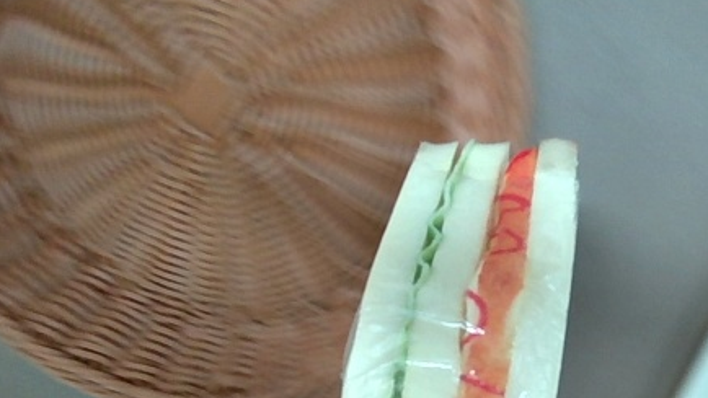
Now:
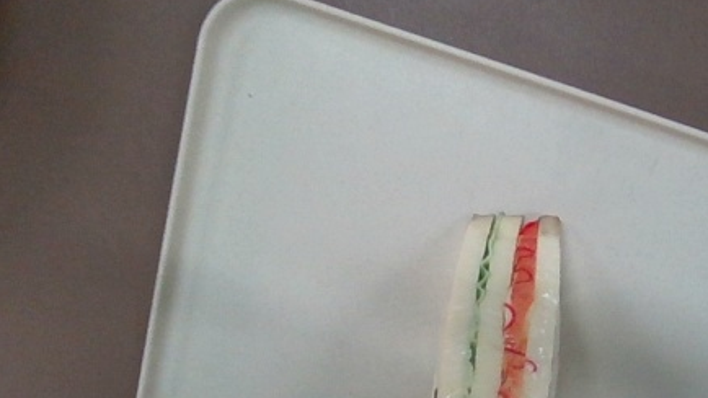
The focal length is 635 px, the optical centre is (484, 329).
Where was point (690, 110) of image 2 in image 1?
out of view
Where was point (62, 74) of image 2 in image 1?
hidden
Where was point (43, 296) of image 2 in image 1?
out of view
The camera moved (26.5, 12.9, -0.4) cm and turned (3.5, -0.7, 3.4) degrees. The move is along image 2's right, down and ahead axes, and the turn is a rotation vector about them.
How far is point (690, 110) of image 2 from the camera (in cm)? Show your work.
Same point in image 1: out of view, so can't triangulate
Depth ~ 30.8 cm
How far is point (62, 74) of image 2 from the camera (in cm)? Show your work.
Same point in image 1: hidden, so can't triangulate
Depth ~ 32.7 cm
